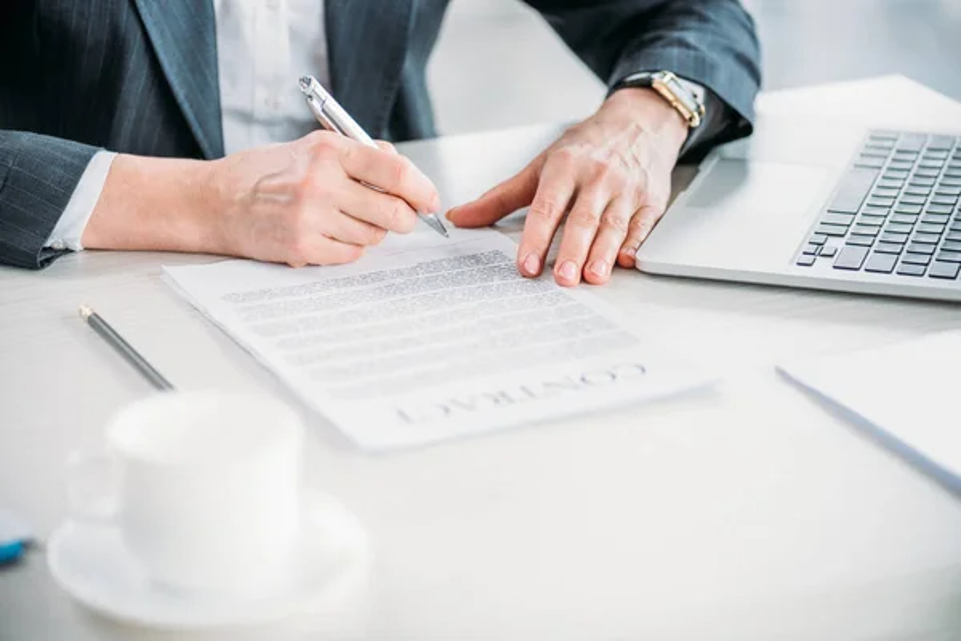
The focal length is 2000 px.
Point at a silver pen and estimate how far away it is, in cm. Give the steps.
Pixel: (348, 129)
Endpoints: (300, 79), (447, 236)
Size in the image = sqrt((447 - 300)^2 + (236 - 79)^2) = 215 px
Real size ≈ 14.1 cm
Distance = focal length * real size / size in the image = 2000 * 14.1 / 215 = 131.2 cm
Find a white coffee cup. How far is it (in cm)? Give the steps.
Pixel: (199, 489)
Endpoints: (71, 459), (298, 513)
Size in the image = sqrt((298 - 71)^2 + (513 - 459)^2) = 233 px
Real size ≈ 10.6 cm
Distance = focal length * real size / size in the image = 2000 * 10.6 / 233 = 91.0 cm
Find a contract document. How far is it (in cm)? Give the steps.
Pixel: (431, 340)
Endpoints: (176, 287), (705, 378)
Size in the image = sqrt((705 - 176)^2 + (378 - 287)^2) = 537 px
Real size ≈ 30.9 cm
Distance = focal length * real size / size in the image = 2000 * 30.9 / 537 = 115.1 cm
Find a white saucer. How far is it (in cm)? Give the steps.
Pixel: (164, 606)
Endpoints: (58, 580), (369, 564)
Size in the image = sqrt((369 - 58)^2 + (580 - 564)^2) = 311 px
Real size ≈ 14.3 cm
Distance = focal length * real size / size in the image = 2000 * 14.3 / 311 = 92.0 cm
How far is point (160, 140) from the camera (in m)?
1.53
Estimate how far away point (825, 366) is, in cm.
112.4
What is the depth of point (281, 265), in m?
1.27
